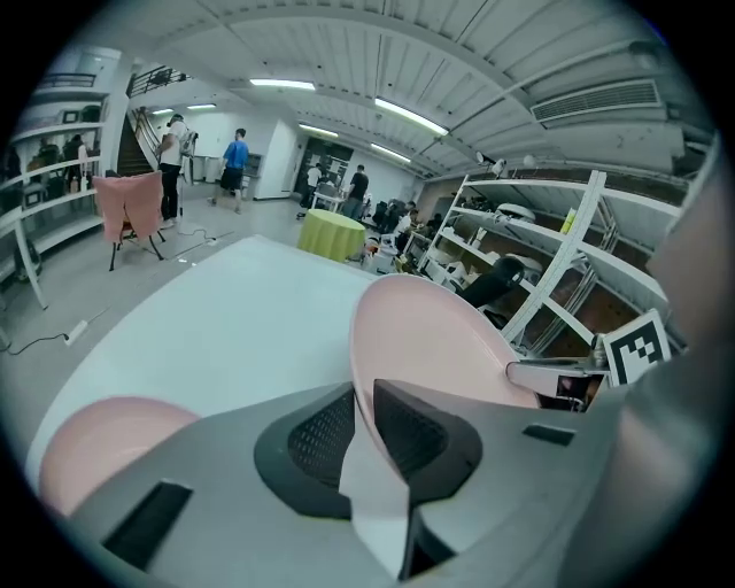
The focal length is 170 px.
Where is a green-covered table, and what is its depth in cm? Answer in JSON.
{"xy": [331, 233], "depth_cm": 147.4}
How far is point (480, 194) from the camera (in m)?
2.202
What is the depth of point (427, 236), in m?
4.002
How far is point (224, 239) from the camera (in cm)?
189.8
